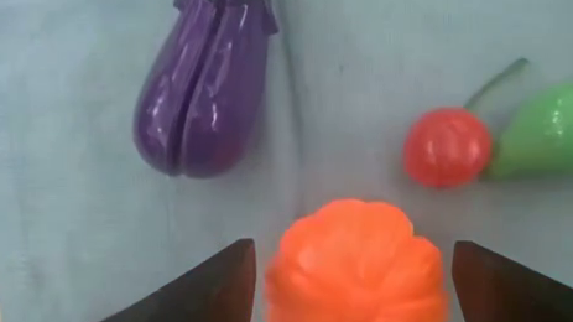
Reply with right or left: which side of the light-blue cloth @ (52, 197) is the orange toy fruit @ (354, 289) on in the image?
right

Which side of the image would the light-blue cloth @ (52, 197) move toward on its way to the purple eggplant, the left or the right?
right

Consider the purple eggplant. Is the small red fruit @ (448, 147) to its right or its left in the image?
right

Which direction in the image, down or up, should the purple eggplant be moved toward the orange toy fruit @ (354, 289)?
down

